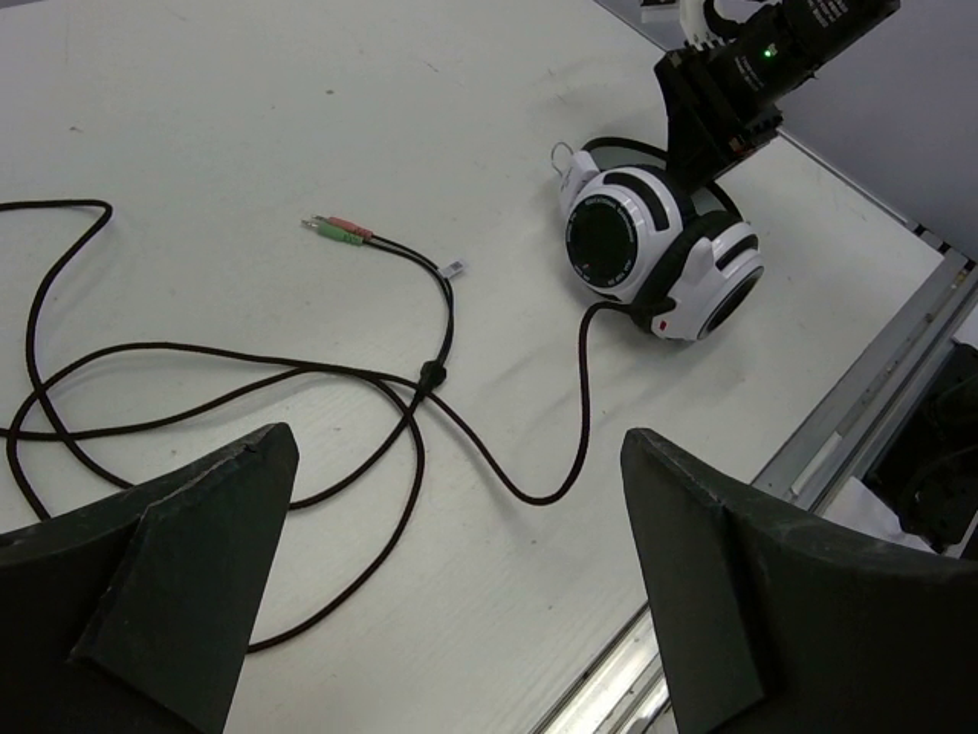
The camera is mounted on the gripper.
Would moving the gripper right in the camera's view bring it closer to the headphones?
yes
From the camera's view, if the gripper moved a little leftward, would the space between it and the headphones get larger or smaller?
larger
